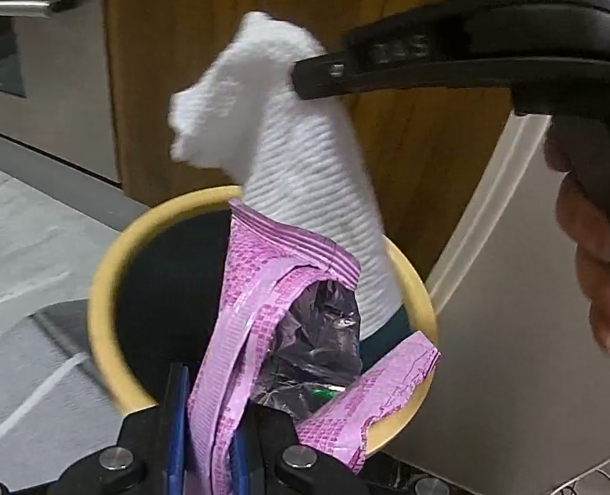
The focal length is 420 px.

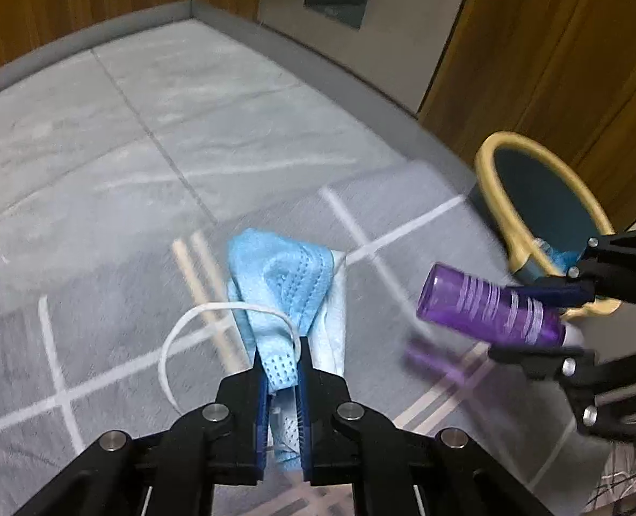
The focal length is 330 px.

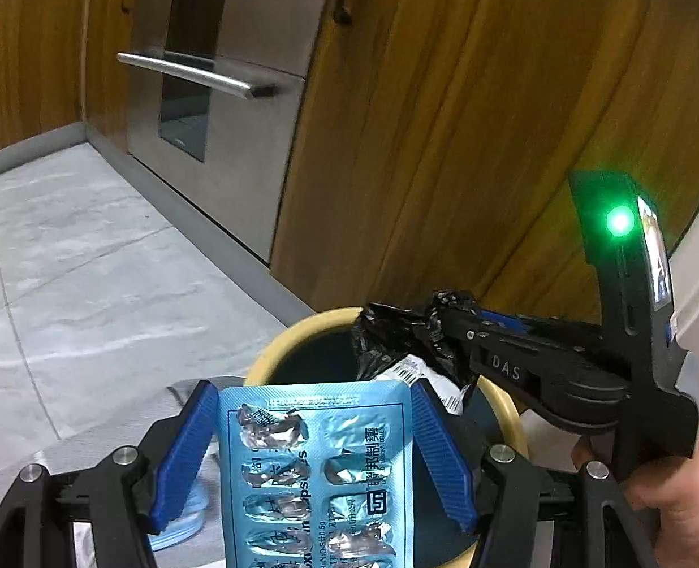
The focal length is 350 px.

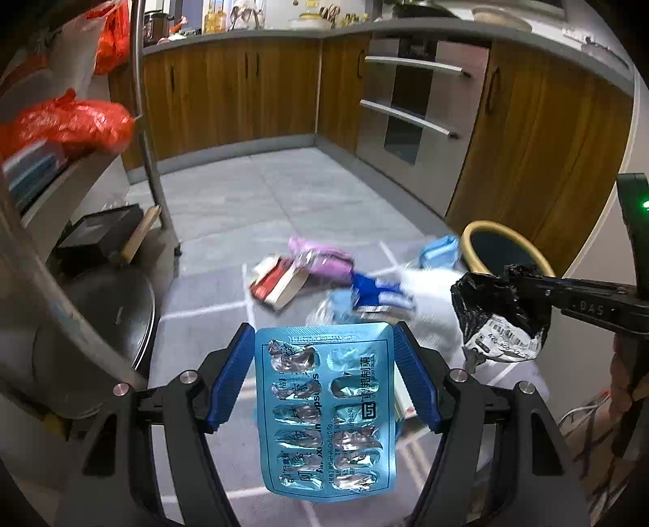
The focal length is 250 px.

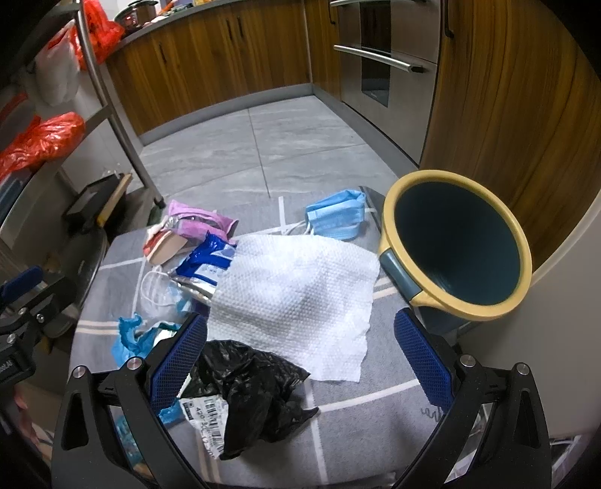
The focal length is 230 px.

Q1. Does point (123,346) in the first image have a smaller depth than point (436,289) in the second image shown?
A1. No

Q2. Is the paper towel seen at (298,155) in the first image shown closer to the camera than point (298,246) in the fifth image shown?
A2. Yes

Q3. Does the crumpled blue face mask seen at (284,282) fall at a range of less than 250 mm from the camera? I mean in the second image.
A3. Yes

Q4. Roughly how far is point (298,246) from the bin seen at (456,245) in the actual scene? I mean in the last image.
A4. 355 mm

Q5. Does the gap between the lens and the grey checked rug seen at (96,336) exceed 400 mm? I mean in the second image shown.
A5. No

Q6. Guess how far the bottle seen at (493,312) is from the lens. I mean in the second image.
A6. 148 mm

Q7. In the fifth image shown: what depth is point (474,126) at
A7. 322 mm

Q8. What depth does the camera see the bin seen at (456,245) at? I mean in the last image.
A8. 404 mm

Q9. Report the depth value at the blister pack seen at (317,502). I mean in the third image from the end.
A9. 95 mm

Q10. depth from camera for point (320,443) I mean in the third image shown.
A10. 104 mm

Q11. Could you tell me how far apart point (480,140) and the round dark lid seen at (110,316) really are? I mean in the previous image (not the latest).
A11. 936 mm

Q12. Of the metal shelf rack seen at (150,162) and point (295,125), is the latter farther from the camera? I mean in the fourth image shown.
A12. Yes

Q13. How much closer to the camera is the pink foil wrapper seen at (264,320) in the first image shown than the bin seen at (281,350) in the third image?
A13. 183 mm

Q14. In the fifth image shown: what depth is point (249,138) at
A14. 997 mm

